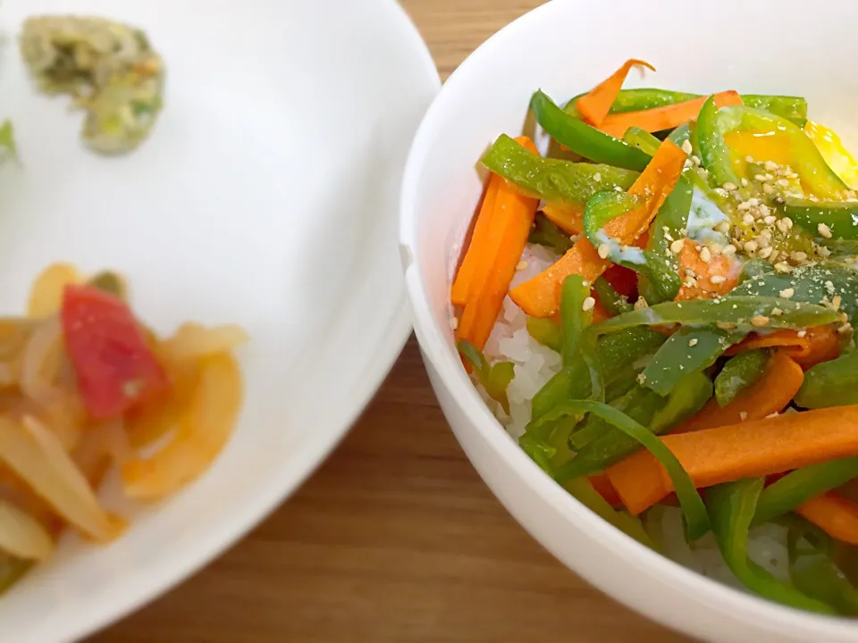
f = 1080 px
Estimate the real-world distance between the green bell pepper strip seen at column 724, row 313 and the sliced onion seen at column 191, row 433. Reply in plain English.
From the green bell pepper strip seen at column 724, row 313 to the sliced onion seen at column 191, row 433 it is 11.8 cm.
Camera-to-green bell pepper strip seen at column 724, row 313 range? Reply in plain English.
The depth of the green bell pepper strip seen at column 724, row 313 is 21.0 cm.
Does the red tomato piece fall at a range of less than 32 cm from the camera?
Yes
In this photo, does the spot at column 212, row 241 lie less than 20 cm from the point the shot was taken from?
No
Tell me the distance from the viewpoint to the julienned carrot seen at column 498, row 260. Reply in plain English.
The distance from the camera to the julienned carrot seen at column 498, row 260 comes out to 23.4 cm.
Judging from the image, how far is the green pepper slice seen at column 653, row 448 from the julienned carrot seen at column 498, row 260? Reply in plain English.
The straight-line distance between the green pepper slice seen at column 653, row 448 and the julienned carrot seen at column 498, row 260 is 5.7 cm.
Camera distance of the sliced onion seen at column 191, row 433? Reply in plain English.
The camera is separated from the sliced onion seen at column 191, row 433 by 24.1 cm.
